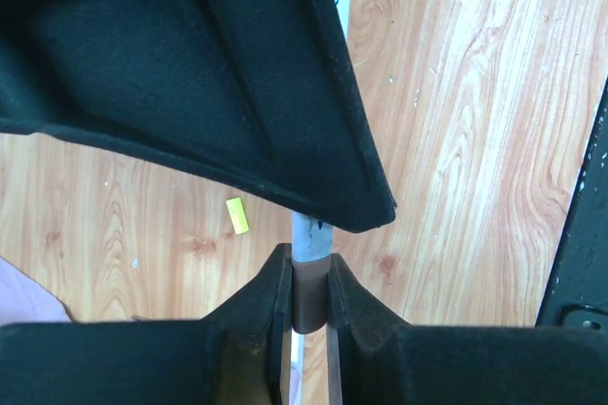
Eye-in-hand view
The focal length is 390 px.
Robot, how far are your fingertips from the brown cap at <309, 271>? 35 millimetres from the fingertips.
